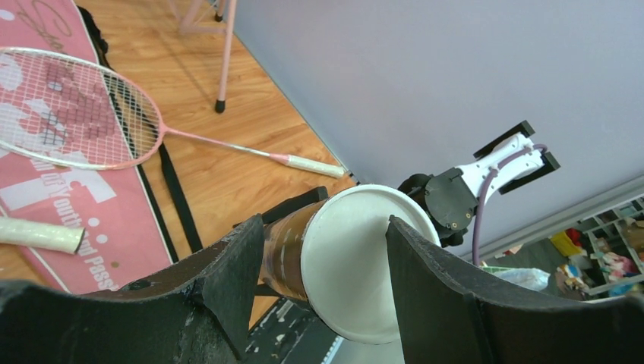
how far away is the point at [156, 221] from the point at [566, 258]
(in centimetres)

576.1 centimetres

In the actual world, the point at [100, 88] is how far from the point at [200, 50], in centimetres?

28.6 centimetres

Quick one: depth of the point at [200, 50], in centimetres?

73.6 centimetres

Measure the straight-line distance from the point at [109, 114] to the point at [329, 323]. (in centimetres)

51.8 centimetres

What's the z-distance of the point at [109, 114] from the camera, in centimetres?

49.3 centimetres

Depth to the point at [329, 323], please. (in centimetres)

12.9 centimetres

